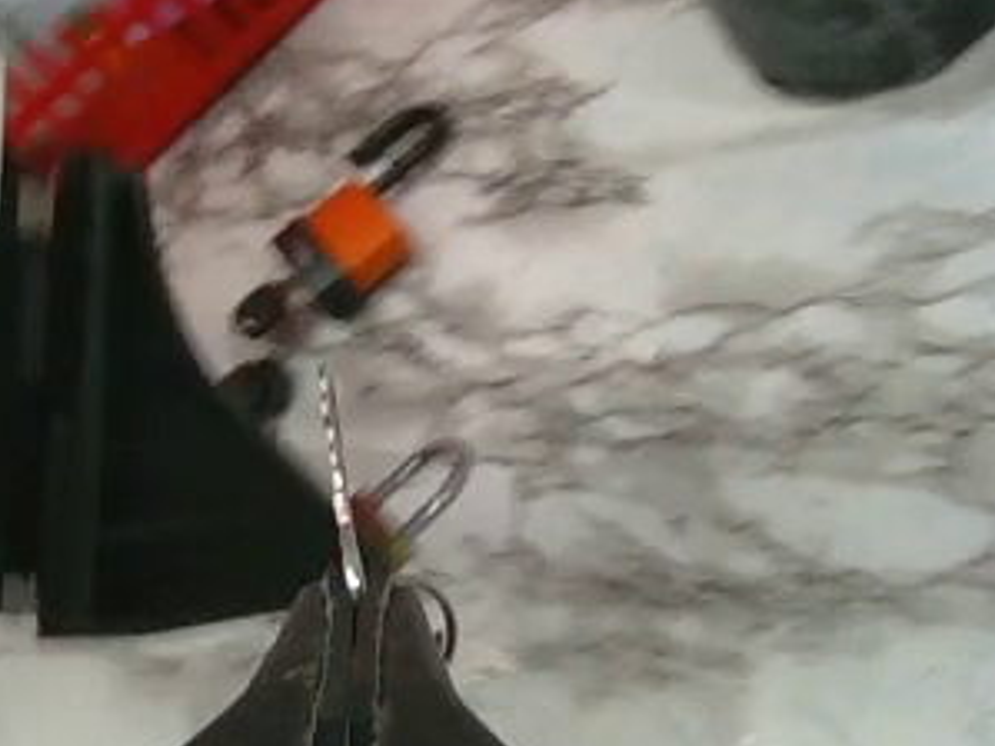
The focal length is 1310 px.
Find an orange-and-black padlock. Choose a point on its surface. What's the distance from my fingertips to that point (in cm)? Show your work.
Where the fingertips would meet: at (364, 620), depth ~ 14.9 cm
Orange-and-black padlock: at (347, 248), depth ~ 46.8 cm
Forward = object depth - fingertip depth = 46.8 - 14.9 = 31.9 cm
Right of the fingertips ~ -1.9 cm
Down from the fingertips ~ -9.0 cm
Straight-line distance = sqrt(forward**2 + right**2 + down**2) = sqrt(31.9**2 + (-1.9)**2 + (-9.0)**2) = 33.2 cm
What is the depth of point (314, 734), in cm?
10.0
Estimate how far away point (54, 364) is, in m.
0.263
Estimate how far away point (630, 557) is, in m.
0.379
